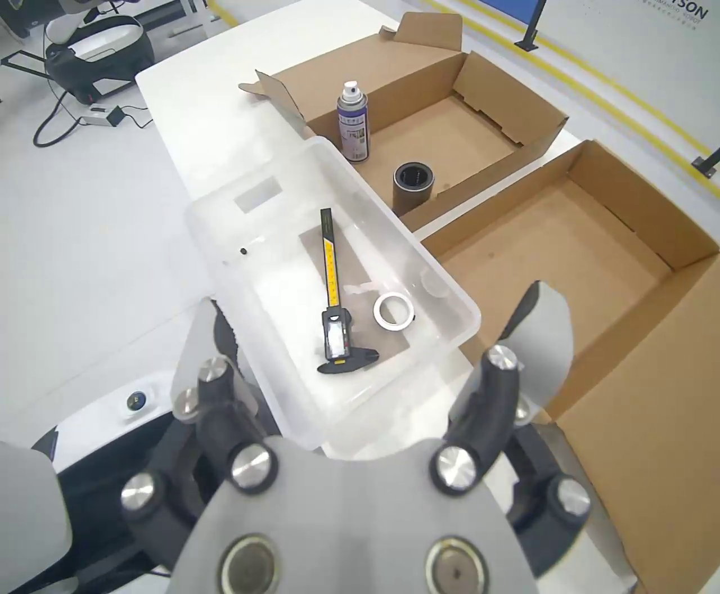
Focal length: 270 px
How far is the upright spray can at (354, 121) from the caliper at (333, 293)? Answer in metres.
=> approx. 0.242 m
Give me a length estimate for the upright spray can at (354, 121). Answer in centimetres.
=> approx. 11.2 cm
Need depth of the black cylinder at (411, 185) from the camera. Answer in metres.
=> approx. 0.360 m
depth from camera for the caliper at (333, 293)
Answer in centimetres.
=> approx. 34.8 cm
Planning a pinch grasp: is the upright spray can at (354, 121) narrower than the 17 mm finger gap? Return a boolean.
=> false
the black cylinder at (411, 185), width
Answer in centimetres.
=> approx. 4.8 cm
